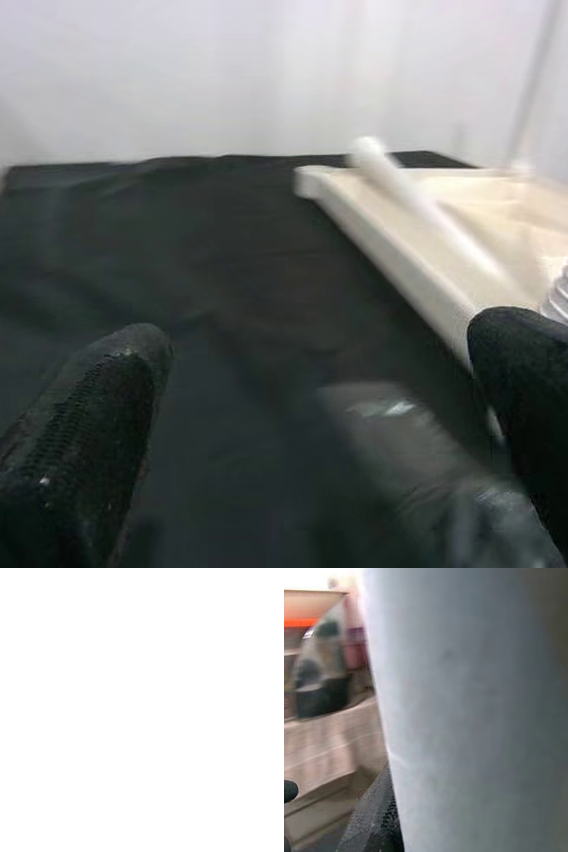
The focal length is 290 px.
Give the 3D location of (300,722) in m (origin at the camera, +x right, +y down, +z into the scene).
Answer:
(-0.361, 0.037, 0.877)

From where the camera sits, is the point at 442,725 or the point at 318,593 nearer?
the point at 442,725

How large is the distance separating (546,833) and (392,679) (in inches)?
1.81

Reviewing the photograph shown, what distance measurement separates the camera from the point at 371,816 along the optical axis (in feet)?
0.226

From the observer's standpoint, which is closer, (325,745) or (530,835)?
(530,835)

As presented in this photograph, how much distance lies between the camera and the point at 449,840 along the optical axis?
0.063 metres

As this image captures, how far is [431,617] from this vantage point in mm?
53

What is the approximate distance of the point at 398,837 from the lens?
68mm

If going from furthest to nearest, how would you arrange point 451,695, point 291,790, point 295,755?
point 295,755 > point 291,790 > point 451,695

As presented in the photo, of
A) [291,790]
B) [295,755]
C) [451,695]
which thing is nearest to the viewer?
[451,695]

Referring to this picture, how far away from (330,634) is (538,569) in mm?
938

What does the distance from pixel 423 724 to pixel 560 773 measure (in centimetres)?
2.8

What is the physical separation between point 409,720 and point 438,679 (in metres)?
0.012

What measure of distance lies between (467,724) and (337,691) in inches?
36.05

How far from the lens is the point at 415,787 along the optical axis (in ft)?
0.205

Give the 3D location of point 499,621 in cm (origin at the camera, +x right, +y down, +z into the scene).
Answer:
(1.2, -1.5, 4.7)

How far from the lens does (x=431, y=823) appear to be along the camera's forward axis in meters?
0.063

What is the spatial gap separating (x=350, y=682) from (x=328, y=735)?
0.578 ft

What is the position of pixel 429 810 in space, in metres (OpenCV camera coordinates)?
(0.001, 0.021, 0.062)

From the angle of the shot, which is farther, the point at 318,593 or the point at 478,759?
the point at 318,593

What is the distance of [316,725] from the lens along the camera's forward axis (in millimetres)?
902

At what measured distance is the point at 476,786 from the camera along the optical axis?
5.6 centimetres

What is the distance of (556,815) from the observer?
0.056 metres
